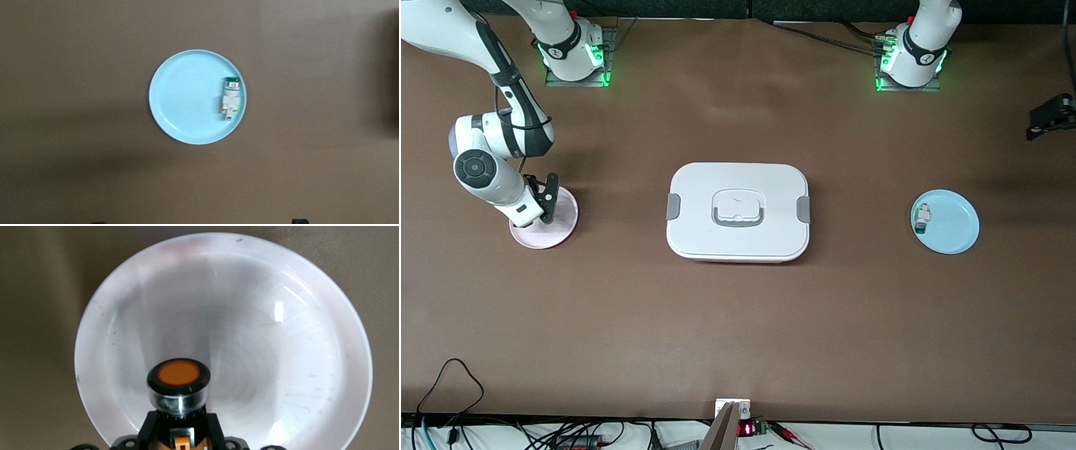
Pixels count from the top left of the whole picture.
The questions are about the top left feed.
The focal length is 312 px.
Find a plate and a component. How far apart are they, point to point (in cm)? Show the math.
Plate: at (187, 95), depth ≈ 60.7 cm
Component: at (231, 97), depth ≈ 57.7 cm
Offset across the image ≈ 8.4 cm
Depth offset = 60.7 − 57.7 = 3.0 cm
Total distance = √(offset across the image² + depth offset²) = √(8.4² + 3.0²) = 8.9 cm
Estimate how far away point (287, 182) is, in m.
0.651
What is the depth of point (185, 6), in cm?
57.0
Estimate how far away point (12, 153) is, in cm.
63.7
